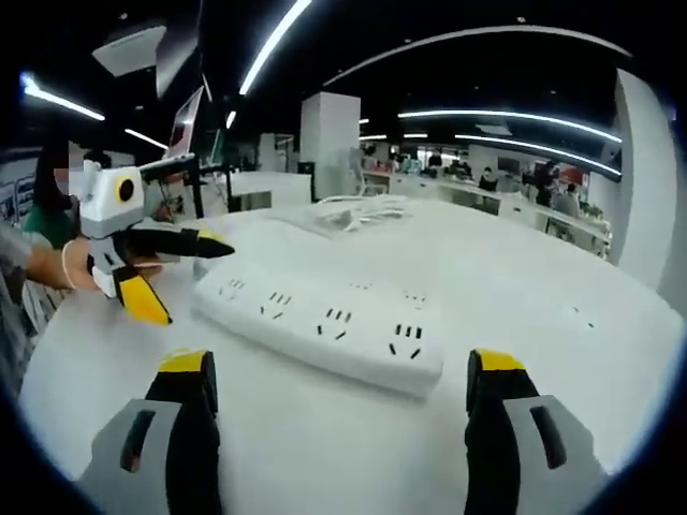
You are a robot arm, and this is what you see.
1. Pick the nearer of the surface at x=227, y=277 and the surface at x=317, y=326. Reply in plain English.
Out of the surface at x=227, y=277 and the surface at x=317, y=326, closest to the camera is the surface at x=317, y=326.
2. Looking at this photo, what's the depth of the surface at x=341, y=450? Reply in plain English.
As far as I can tell, the surface at x=341, y=450 is 8.3 cm from the camera.
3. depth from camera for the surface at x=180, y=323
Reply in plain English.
The depth at the surface at x=180, y=323 is 15.9 cm.
